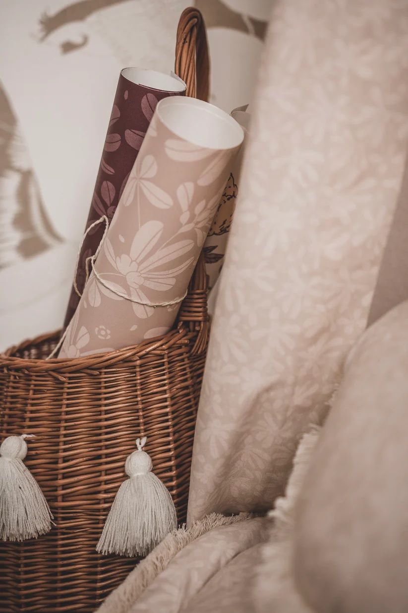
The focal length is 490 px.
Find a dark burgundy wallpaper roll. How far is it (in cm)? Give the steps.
Position in the image: (119, 157)
Opposite edges: (64, 326), (150, 70)
Size in pixels = sqrt((150 - 64)^2 + (326 - 70)^2) = 270 px
Physical size: about 29.2 cm
Distance = focal length * physical size / size in pixels = 490 * 29.2 / 270 = 53.0 cm
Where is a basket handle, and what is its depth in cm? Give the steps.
Position in the image: (197, 88)
Opposite edges: (192, 7), (197, 352)
Size in pixels = sqrt((197 - 192)^2 + (352 - 7)^2) = 345 px
Physical size: about 38.8 cm
Distance = focal length * physical size / size in pixels = 490 * 38.8 / 345 = 55.1 cm
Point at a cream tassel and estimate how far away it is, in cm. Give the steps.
Position in the image: (138, 510)
Opposite edges: (128, 555), (145, 436)
Size in pixels = sqrt((145 - 128)^2 + (555 - 436)^2) = 120 px
Physical size: about 11.6 cm
Distance = focal length * physical size / size in pixels = 490 * 11.6 / 120 = 47.4 cm
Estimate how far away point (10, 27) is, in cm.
70.2
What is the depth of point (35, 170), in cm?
75.8
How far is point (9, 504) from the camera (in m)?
0.480
